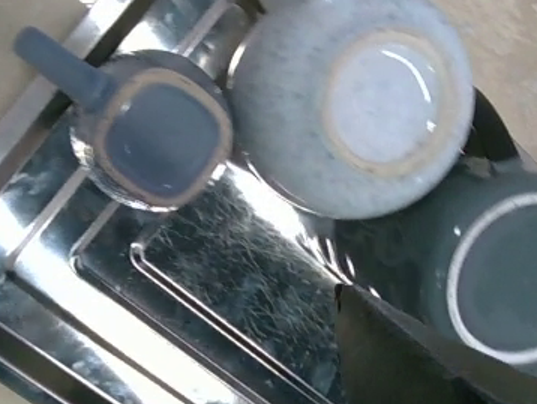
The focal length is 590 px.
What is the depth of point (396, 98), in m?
0.208
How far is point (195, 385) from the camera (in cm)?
31.2
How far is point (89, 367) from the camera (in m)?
0.301
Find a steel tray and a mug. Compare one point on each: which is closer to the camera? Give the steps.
Steel tray: at (173, 334), depth ≈ 30.5 cm
Mug: at (353, 90), depth ≈ 20.5 cm
Comparison: 20.5 < 30.5
Closer to the camera: mug
